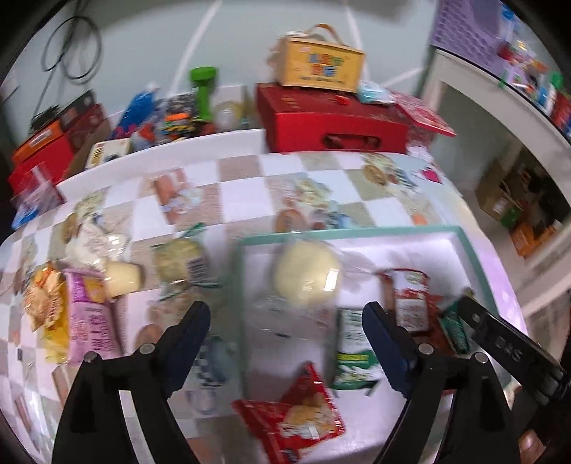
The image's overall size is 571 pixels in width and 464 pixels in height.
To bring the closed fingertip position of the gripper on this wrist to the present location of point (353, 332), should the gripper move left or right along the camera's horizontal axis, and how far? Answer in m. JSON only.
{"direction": "right", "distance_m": 0.056}

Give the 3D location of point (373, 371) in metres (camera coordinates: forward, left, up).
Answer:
(0.143, -0.070, -0.100)

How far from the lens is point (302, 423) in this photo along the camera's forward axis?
0.105 m

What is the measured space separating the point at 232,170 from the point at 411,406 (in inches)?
12.34

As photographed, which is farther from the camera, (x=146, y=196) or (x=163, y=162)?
(x=163, y=162)

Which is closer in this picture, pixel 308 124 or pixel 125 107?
pixel 308 124

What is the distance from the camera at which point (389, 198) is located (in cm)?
29.3

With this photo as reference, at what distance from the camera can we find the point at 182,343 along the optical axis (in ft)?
0.244

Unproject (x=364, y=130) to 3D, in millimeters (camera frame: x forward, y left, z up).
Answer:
(402, -172, 247)

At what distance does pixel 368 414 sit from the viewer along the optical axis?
0.465ft

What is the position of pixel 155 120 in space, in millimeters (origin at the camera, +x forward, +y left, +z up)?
(401, 312, 302)

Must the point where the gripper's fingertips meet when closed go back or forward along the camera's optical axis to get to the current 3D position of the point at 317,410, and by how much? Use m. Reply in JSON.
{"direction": "back", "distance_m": 0.019}

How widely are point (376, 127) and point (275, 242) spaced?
38.1 centimetres

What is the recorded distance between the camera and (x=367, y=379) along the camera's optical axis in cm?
14.1

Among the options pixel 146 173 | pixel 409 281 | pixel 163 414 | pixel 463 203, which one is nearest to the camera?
pixel 163 414

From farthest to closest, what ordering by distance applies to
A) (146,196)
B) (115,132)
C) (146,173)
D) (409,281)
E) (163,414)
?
1. (115,132)
2. (146,173)
3. (146,196)
4. (409,281)
5. (163,414)

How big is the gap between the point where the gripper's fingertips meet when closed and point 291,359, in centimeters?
7.7

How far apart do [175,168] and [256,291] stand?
9.02 inches

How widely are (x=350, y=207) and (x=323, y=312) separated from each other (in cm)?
14.8

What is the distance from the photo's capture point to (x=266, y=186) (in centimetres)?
28.3

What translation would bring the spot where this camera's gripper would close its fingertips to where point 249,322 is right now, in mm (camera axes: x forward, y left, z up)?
(59, 32, -36)

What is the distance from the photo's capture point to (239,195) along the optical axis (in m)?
0.271

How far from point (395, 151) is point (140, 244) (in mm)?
548

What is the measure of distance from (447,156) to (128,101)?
4.689 ft

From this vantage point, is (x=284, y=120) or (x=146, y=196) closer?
(x=146, y=196)

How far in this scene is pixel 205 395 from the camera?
0.486ft

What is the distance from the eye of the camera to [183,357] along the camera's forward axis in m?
0.073
